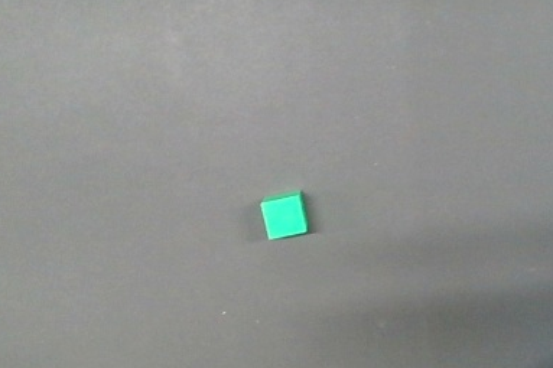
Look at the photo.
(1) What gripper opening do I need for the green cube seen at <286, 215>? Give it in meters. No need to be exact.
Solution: roughly 0.04 meters
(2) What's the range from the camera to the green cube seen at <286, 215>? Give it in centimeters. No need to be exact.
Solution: Close to 52 centimeters.
